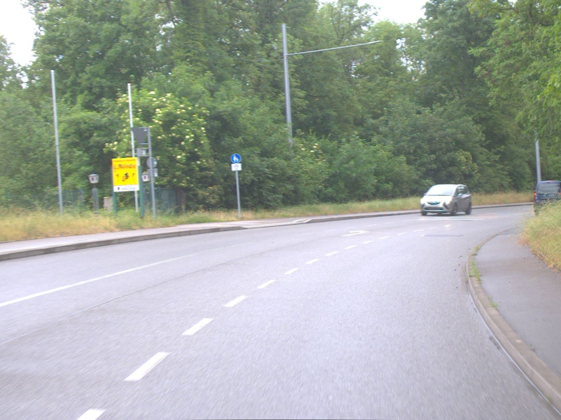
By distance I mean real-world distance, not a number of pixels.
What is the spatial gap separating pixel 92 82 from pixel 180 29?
26.1ft

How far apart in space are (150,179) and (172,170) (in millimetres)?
9933

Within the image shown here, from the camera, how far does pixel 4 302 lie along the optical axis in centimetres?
1548

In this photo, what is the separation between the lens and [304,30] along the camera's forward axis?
78.4m

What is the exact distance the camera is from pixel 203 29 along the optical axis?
2448 inches

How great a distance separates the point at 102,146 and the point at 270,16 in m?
27.3

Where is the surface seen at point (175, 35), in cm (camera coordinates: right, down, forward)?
(-565, -937, 6468)

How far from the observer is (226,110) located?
55.2 meters

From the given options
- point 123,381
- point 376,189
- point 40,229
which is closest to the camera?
point 123,381

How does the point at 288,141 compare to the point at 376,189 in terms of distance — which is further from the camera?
the point at 376,189

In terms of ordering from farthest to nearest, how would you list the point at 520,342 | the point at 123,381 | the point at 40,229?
the point at 40,229 > the point at 520,342 > the point at 123,381

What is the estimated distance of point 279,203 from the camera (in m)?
60.5

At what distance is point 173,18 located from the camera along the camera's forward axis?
6523cm

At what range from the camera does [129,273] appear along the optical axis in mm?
20724

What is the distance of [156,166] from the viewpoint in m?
53.6

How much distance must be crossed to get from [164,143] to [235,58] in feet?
44.9

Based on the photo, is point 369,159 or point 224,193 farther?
point 369,159

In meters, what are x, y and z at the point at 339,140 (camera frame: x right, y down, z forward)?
(3.79, -4.45, 77.35)

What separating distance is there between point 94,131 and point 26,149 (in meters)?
6.37

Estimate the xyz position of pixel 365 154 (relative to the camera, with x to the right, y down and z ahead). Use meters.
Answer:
(5.60, -3.62, 79.20)

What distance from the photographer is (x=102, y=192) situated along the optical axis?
54563 mm

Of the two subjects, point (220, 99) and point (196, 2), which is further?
point (196, 2)

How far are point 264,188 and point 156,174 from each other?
963 centimetres
